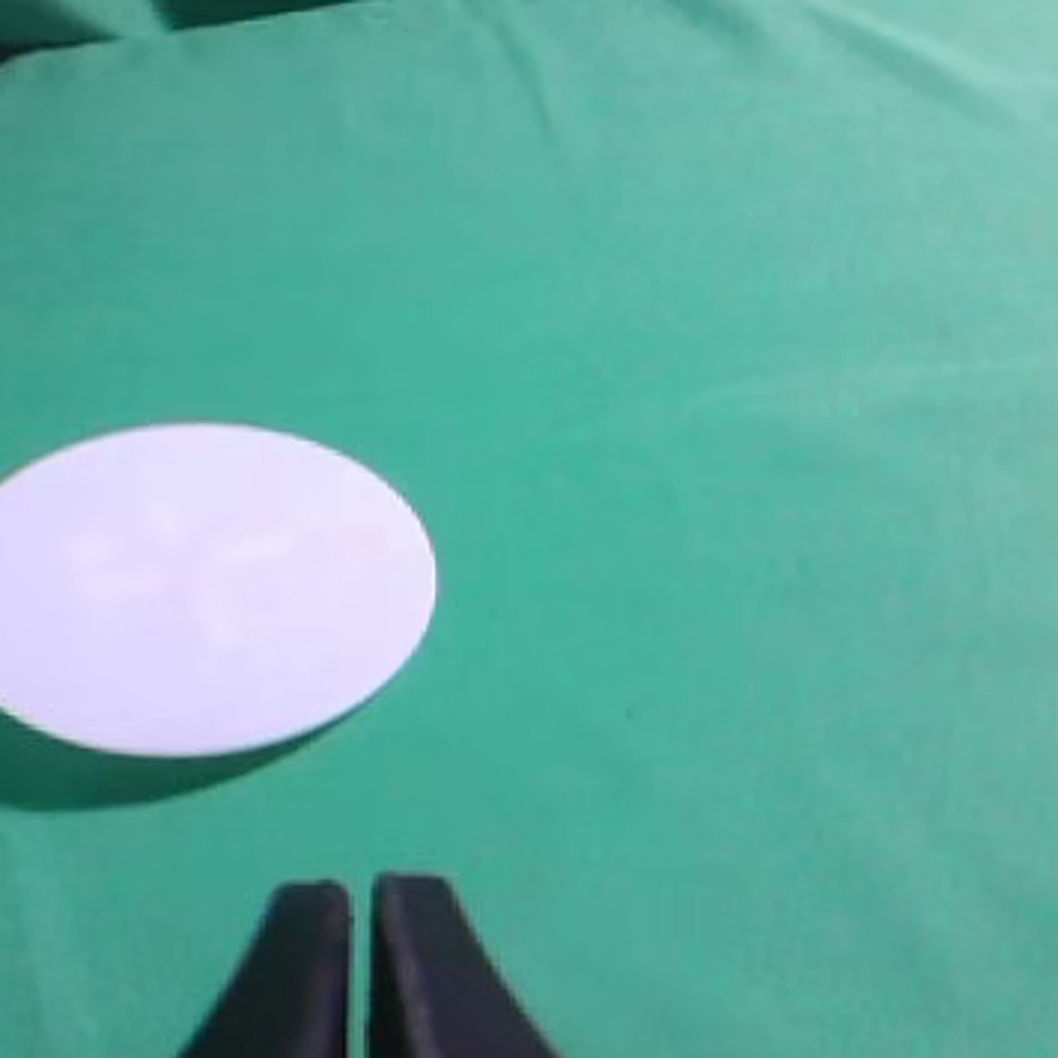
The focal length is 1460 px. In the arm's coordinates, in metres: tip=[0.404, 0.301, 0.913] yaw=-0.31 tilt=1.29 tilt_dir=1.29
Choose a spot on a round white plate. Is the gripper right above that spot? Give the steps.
Round white plate: pixel (192, 588)
Where the gripper would land: below the image
Error right in the image ~ -0.050 m
Error up in the image ~ 0.199 m
Image right, in the arm's axes = (cos(yaw), sin(yaw)) = (cos(-0.31), sin(-0.31)) = (0.952, -0.305)
Image up, in the arm's axes = (-sin(yaw), cos(yaw)) = (0.305, 0.952)
Move = error right * image right + error up * image up = -0.050 * (0.952, -0.305) + 0.199 * (0.305, 0.952) = (0.013, 0.205) m
Target = tip + move = (0.404, 0.301) + (0.013, 0.205) = (0.417, 0.506) m
Distance to move = sqrt(0.013**2 + 0.205**2) = 0.205 m
Lined up (within 0.02 m)? 0.205 >= 0.02, so no
